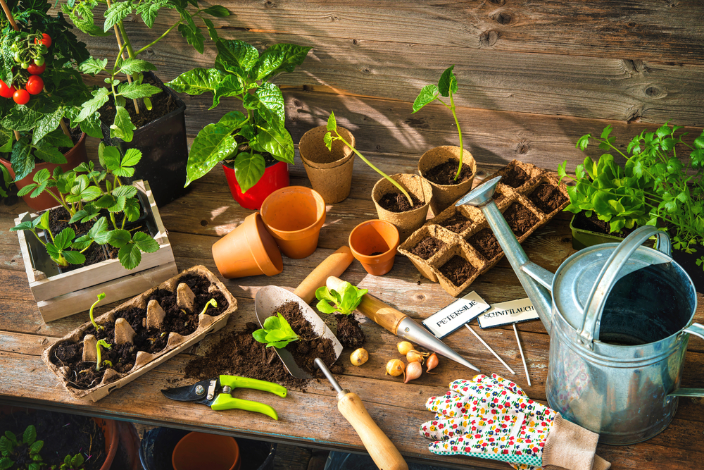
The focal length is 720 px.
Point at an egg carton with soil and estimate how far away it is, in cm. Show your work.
Position in the image: (141, 333)
Opposite edges: (59, 377), (225, 288)
Apparent size = √((225 - 59)² + (377 - 288)²) = 188 px
Actual size ≈ 23.7 cm
Distance from the camera = focal length · actual size / apparent size = 720 · 23.7 / 188 = 90.8 cm
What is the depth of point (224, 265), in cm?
98.3
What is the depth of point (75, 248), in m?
0.913
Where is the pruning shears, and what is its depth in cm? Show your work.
Position in the image: (223, 394)
Opposite edges: (161, 391), (285, 395)
Apparent size = √((285 - 161)² + (395 - 391)²) = 124 px
Actual size ≈ 15.0 cm
Distance from the camera = focal length · actual size / apparent size = 720 · 15.0 / 124 = 87.1 cm
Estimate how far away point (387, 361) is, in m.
0.899
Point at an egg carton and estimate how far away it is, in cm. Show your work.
Position in the image: (150, 322)
Opposite edges: (60, 378), (226, 288)
Apparent size = √((226 - 60)² + (378 - 288)²) = 189 px
Actual size ≈ 23.6 cm
Distance from the camera = focal length · actual size / apparent size = 720 · 23.6 / 189 = 89.9 cm
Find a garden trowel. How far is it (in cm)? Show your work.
Position in the image: (303, 298)
Opposite edges: (278, 354), (344, 246)
Apparent size = √((344 - 278)² + (354 - 246)²) = 127 px
Actual size ≈ 16.7 cm
Distance from the camera = focal length · actual size / apparent size = 720 · 16.7 / 127 = 94.7 cm
